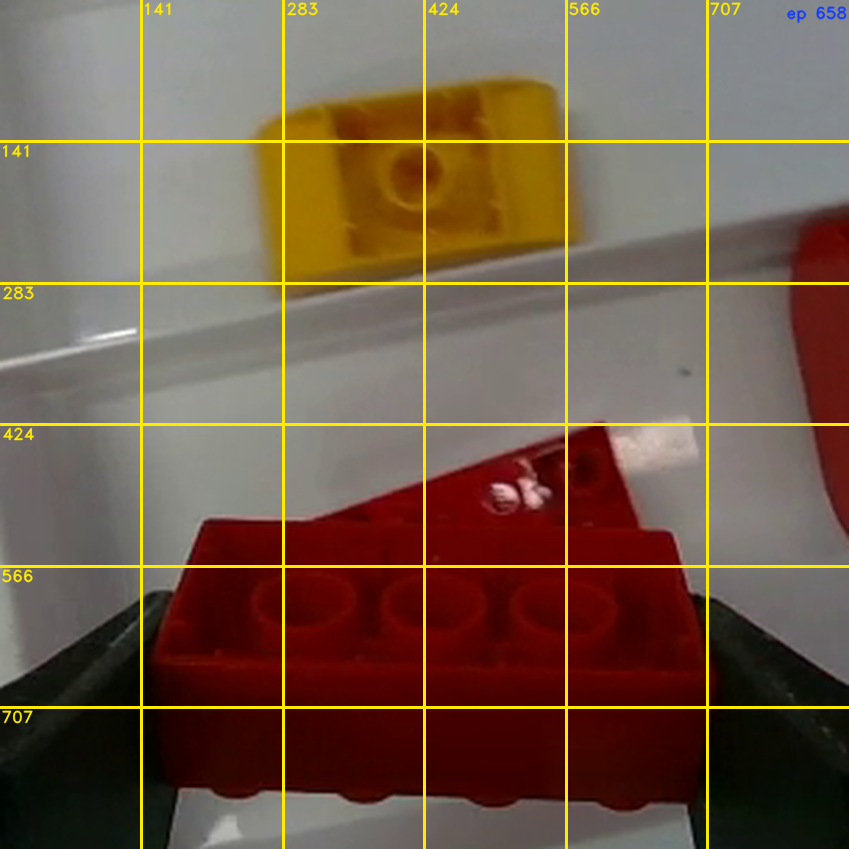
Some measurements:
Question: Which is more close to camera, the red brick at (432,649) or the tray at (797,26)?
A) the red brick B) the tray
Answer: A

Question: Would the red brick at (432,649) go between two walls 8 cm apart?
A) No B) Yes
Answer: B

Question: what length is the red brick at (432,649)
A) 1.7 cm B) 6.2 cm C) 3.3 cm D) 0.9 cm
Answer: B

